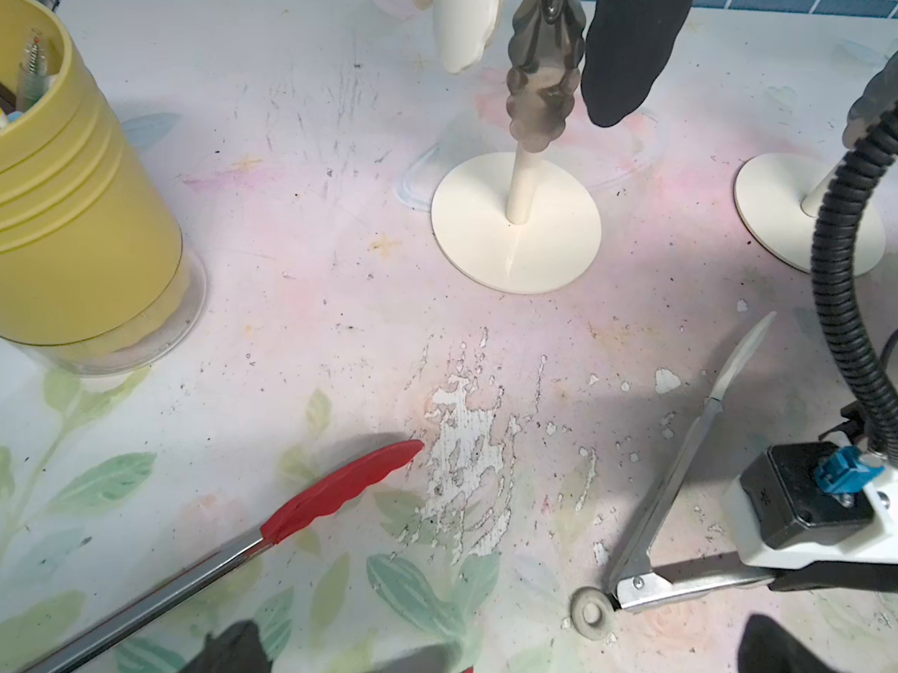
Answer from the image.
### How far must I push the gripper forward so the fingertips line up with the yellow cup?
14.3 cm

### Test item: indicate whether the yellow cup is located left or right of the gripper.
Left

